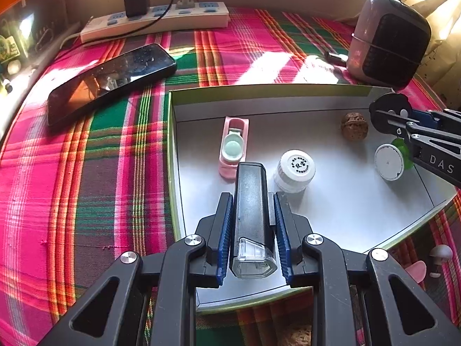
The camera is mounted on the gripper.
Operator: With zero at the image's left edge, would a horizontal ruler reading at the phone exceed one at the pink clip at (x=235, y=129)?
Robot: No.
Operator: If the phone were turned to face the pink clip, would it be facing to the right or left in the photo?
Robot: Right.
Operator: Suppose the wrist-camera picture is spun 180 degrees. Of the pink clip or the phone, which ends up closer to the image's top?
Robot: The pink clip.
